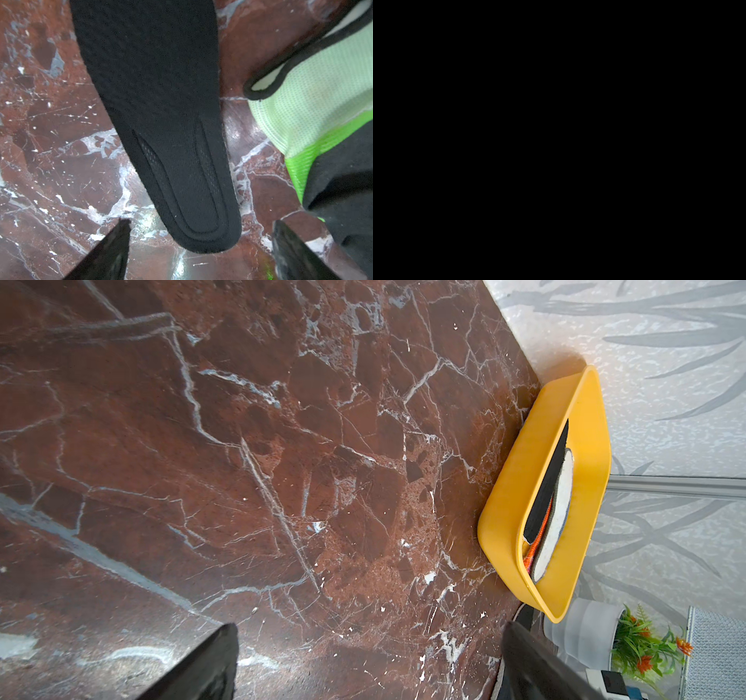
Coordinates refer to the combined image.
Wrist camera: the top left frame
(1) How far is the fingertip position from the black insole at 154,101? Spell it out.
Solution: seven centimetres
